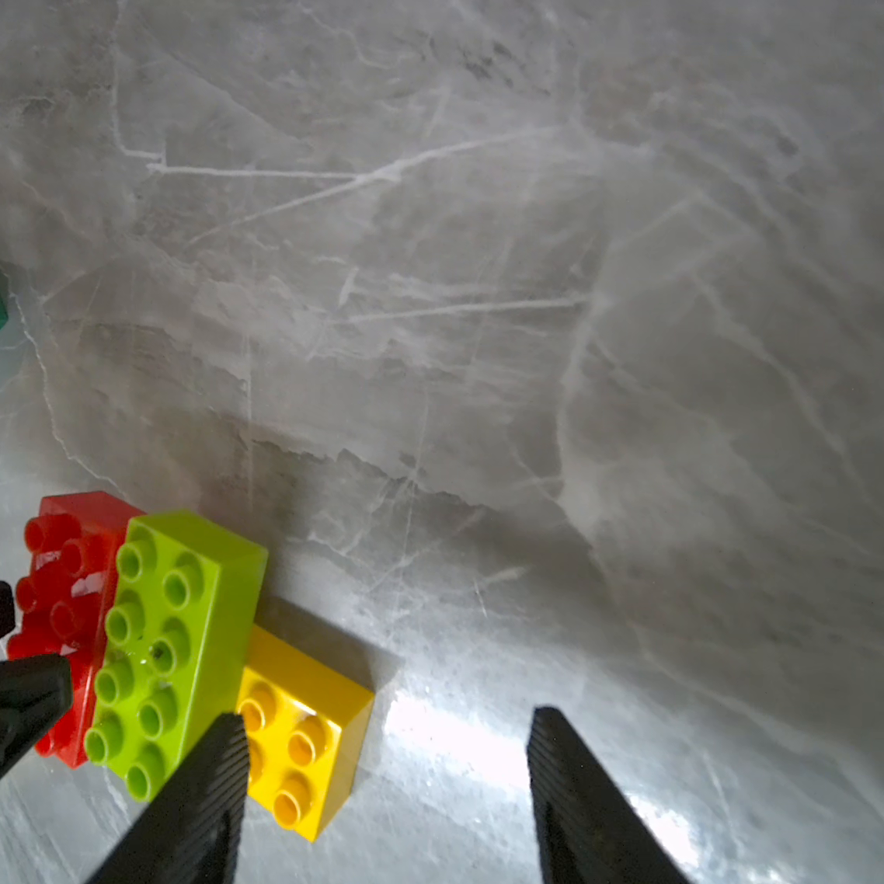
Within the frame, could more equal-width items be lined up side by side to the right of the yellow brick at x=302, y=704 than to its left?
Yes.
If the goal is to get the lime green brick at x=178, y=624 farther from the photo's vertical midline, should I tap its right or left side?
Right.
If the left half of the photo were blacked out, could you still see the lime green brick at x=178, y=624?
No.
